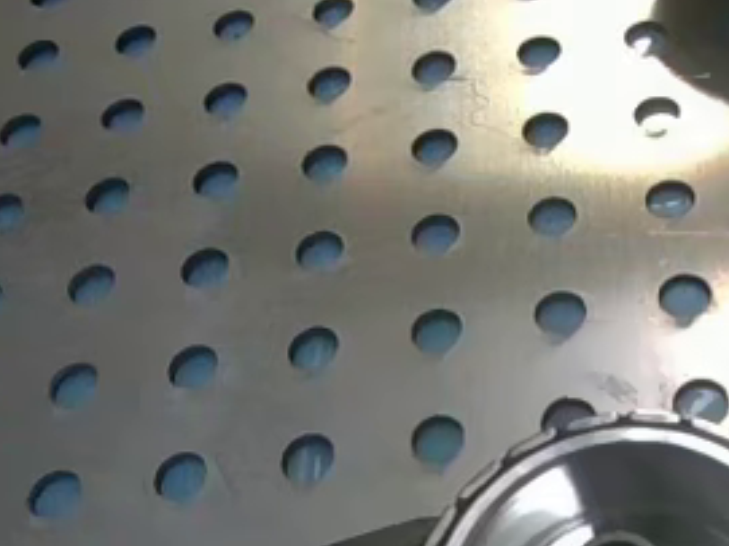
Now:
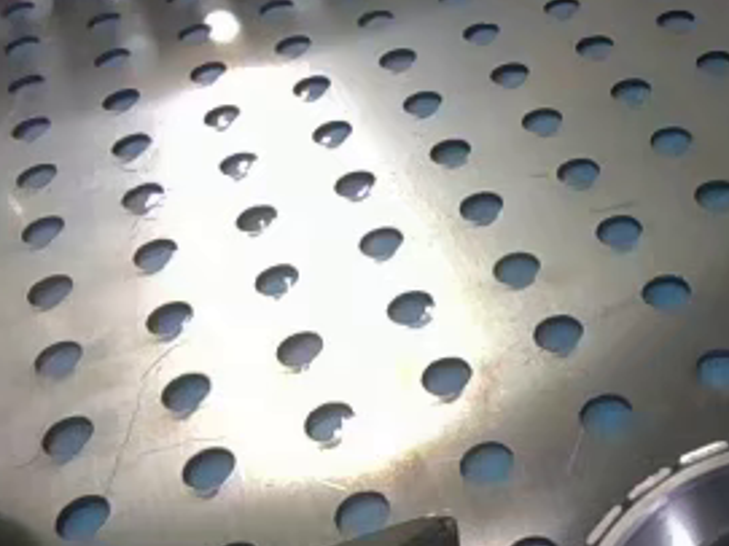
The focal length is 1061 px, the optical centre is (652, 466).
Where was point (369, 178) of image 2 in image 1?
out of view
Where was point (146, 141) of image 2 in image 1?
out of view
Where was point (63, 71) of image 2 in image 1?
out of view
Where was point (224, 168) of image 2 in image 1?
out of view
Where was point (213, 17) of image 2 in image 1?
out of view
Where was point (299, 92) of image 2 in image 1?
out of view
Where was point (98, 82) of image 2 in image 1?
out of view
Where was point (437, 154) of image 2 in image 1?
out of view
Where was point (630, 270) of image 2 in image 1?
out of view
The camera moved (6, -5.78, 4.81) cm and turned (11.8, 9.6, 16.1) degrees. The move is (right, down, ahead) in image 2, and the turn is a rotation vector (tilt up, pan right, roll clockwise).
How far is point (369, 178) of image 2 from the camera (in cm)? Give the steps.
In image 1: out of view, so can't triangulate
Depth ≈ 15.5 cm
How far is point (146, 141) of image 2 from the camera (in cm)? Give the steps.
In image 1: out of view, so can't triangulate
Depth ≈ 16.9 cm
